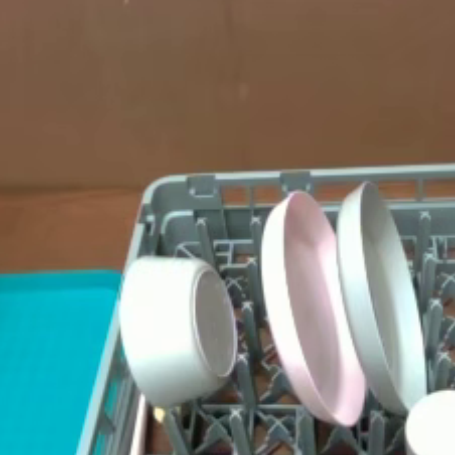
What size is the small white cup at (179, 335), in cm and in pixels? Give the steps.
Physical span ≈ 10.3 cm
Edge pixels: (164, 257), (192, 398)
Span in the image = √((192 − 164)² + (398 − 257)²) = 144 px
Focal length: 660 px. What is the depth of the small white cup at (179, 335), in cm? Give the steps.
Depth = focal length × physical span ÷ span in the image = 660 × 10.3 ÷ 144 = 47.2 cm
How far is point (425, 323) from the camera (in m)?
0.619
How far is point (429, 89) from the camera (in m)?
0.670
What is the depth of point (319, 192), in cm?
65.1
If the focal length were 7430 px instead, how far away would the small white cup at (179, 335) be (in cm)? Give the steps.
Depth = focal length × physical span ÷ span in the image = 7430 × 10.3 ÷ 144 = 531.5 cm
